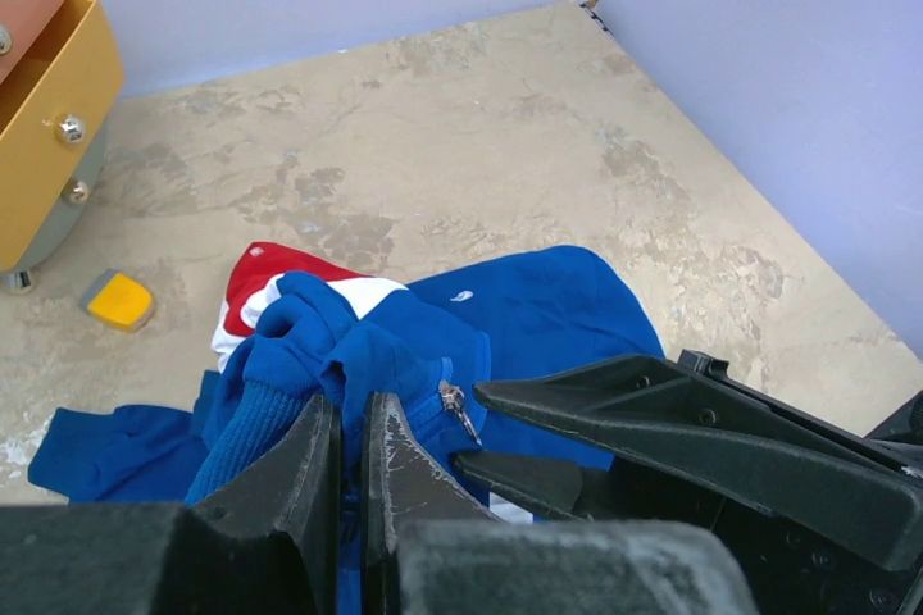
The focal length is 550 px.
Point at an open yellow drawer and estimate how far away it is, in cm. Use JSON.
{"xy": [3, 160], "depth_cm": 36.5}
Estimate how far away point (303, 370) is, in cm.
15.0
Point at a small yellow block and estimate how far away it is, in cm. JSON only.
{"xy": [119, 300], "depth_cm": 48.3}
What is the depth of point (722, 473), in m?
0.161
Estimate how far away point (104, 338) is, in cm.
48.6
